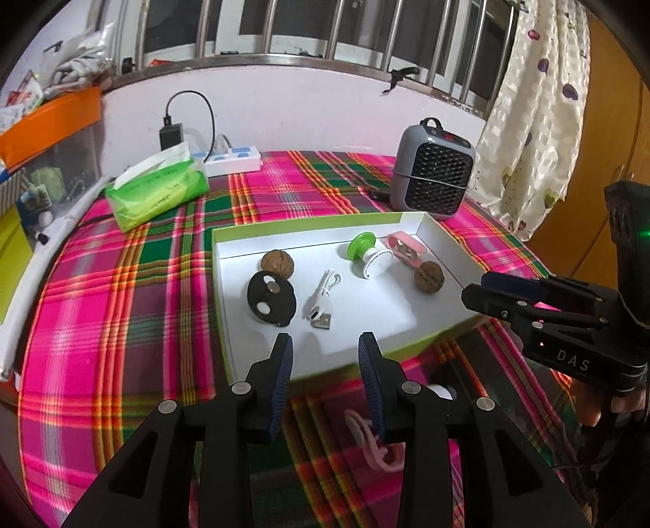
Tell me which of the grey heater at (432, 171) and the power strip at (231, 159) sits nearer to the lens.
The grey heater
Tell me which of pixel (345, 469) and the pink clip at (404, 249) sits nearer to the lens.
Pixel (345, 469)
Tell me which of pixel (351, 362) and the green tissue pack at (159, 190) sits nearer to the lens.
Pixel (351, 362)
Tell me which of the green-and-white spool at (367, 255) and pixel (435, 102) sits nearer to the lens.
The green-and-white spool at (367, 255)
